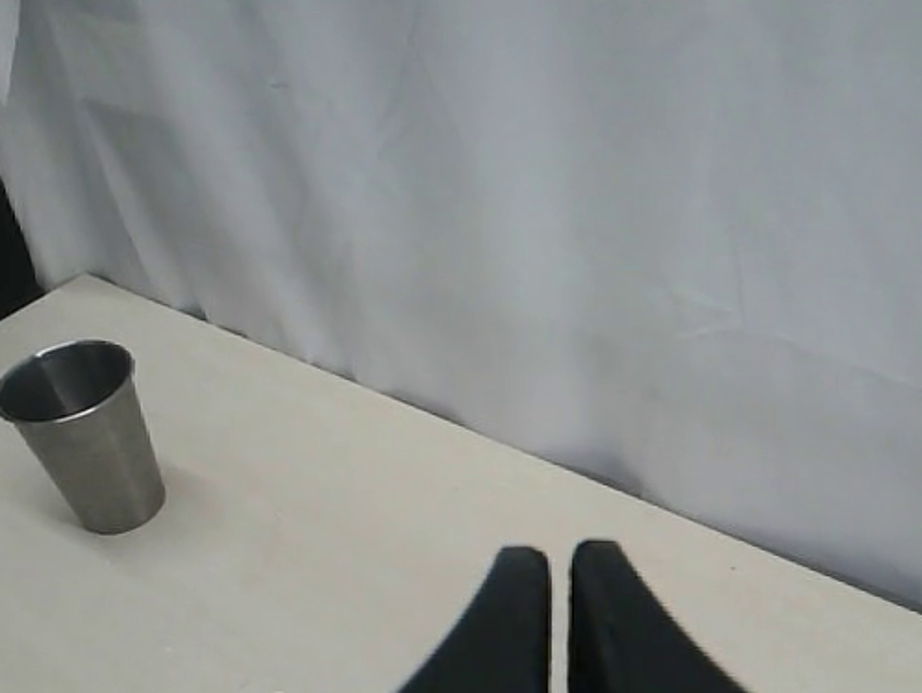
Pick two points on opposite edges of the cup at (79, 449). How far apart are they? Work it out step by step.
Actual size ≈ 14.2 cm
Edges: (55, 348), (100, 533)
Size in the image = √((100 − 55)² + (533 − 348)²) = 190 px
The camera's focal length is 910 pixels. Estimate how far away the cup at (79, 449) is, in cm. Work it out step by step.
Distance = focal length × actual size / size in the image = 910 × 14.2 / 190 = 68.0 cm
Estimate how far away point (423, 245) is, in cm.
68.6
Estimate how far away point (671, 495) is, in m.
0.704
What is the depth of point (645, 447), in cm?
69.0
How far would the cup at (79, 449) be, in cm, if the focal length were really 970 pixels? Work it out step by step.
Distance = focal length × actual size / size in the image = 970 × 14.2 / 190 = 72.5 cm
